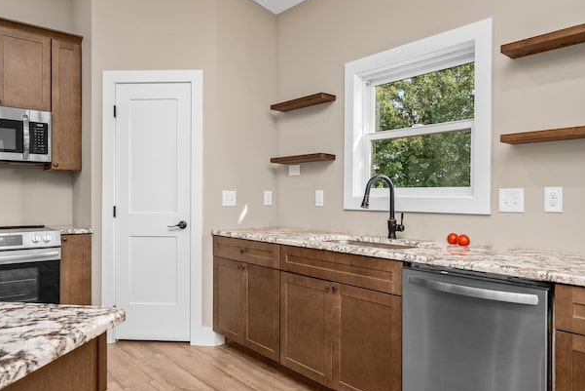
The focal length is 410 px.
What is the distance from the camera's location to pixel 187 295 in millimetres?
3276

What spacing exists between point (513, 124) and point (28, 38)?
11.9 ft

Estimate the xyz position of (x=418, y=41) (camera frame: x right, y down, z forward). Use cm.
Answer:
(80, -98, 261)

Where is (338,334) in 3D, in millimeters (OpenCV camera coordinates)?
(248, 754, 2217)

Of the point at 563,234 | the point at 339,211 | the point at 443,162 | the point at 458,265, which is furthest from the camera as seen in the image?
the point at 339,211

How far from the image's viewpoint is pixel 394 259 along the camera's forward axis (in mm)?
1932

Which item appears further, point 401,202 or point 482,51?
point 401,202

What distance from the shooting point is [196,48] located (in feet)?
10.9

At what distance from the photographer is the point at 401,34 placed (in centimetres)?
272

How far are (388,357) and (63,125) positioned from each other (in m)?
3.15

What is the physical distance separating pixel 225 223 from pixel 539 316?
2381mm

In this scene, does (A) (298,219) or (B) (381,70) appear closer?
(B) (381,70)

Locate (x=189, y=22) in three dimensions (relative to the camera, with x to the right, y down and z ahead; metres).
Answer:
(-0.83, -1.38, 3.33)

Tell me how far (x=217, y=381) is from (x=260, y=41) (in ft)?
8.89

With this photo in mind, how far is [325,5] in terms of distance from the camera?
3.26 m

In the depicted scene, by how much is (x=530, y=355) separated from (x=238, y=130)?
8.59 feet

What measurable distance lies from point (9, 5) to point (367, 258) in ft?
12.1

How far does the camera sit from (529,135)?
1942 mm

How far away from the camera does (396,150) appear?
2.85 meters

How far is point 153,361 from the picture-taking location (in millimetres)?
2924

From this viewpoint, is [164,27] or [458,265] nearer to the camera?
[458,265]

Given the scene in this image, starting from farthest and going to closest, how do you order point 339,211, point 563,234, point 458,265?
point 339,211
point 563,234
point 458,265

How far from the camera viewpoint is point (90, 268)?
3354mm
